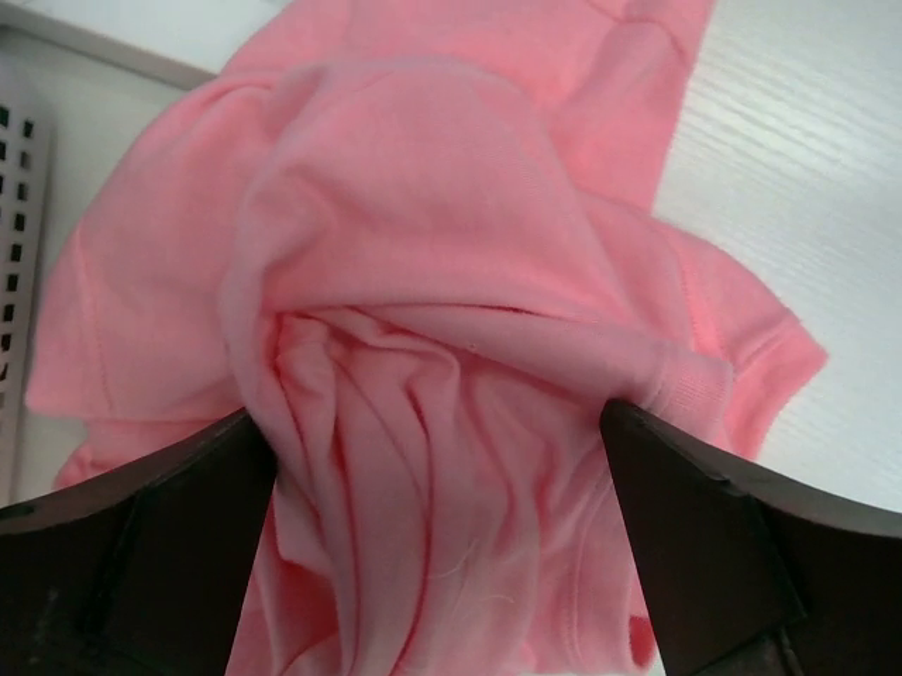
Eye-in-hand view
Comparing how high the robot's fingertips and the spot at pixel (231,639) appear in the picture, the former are higher.
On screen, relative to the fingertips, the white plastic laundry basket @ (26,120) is higher.
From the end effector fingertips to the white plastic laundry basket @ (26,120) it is 16.9 cm.
